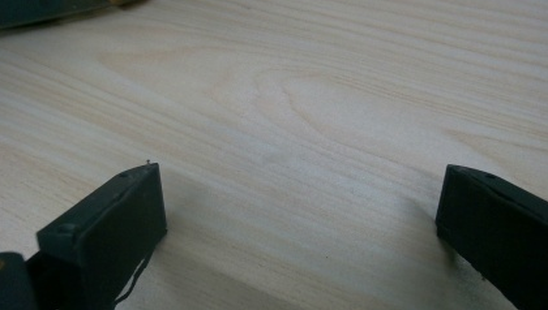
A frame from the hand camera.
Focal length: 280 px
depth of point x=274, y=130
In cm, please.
Depth: 11.4 cm.
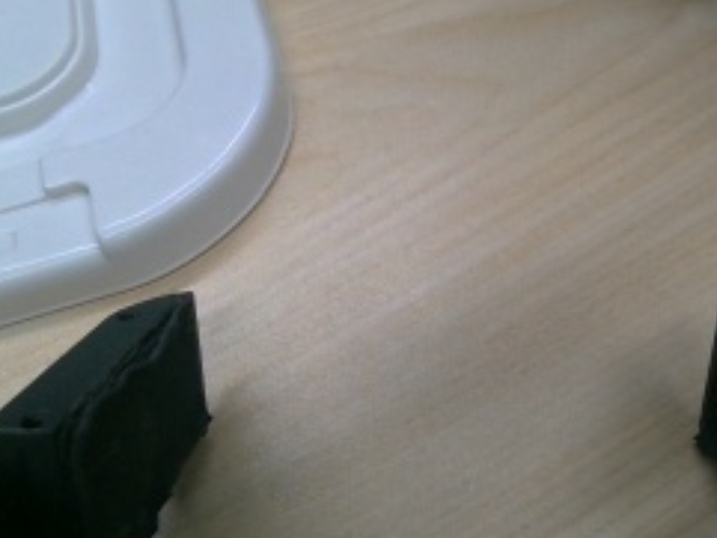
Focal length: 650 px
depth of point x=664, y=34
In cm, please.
Depth: 14.5 cm.
